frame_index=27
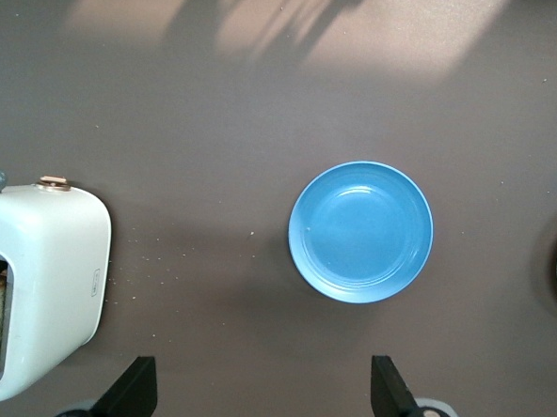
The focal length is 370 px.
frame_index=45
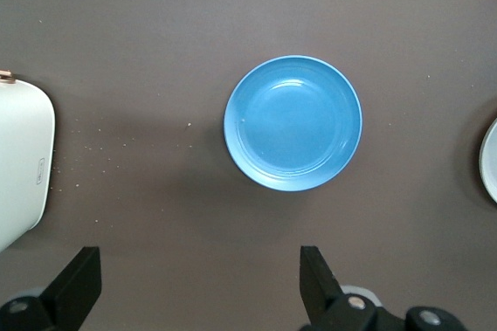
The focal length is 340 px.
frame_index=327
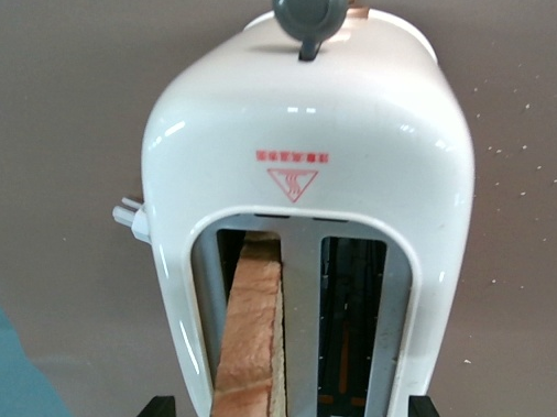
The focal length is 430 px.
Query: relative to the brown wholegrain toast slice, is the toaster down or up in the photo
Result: up
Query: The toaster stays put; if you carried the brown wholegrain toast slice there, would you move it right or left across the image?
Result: right
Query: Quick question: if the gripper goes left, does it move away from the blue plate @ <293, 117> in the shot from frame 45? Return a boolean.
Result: true
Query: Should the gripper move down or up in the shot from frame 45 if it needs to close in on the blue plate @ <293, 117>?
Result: up
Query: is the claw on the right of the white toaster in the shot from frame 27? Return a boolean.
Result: true
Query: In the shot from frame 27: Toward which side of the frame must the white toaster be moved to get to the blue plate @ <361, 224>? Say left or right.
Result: right
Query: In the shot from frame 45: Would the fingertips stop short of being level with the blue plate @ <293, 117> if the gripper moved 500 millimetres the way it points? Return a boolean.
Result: false
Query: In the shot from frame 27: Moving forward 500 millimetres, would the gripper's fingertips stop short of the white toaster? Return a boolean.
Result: false
